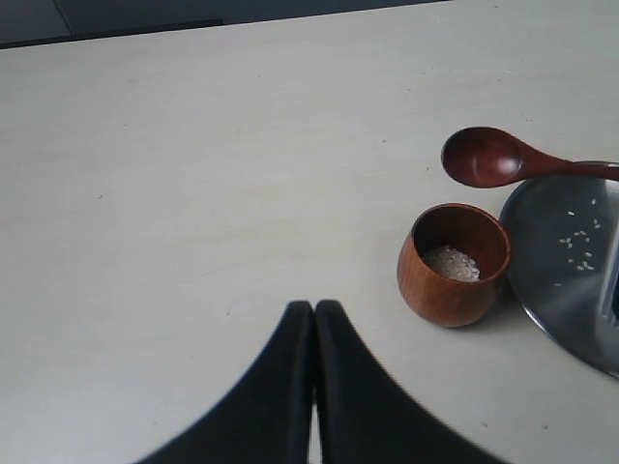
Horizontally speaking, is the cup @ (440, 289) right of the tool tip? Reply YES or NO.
YES
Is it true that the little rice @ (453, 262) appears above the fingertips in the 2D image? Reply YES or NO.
YES
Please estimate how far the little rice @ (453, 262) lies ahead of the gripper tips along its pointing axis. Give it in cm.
~24.8 centimetres
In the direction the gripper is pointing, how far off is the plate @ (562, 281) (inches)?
~9.7 inches
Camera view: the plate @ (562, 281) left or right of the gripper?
right
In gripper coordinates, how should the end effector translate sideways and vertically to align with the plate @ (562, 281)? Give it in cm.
20.7 centimetres to the right, 12.1 centimetres down
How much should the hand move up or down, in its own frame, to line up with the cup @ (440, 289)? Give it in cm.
9.3 centimetres down
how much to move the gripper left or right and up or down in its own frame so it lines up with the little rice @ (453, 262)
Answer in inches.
4.6 inches to the right, 4.1 inches down
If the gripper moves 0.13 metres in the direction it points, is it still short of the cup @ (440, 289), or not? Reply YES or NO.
YES
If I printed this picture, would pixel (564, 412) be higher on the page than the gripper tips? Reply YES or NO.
NO
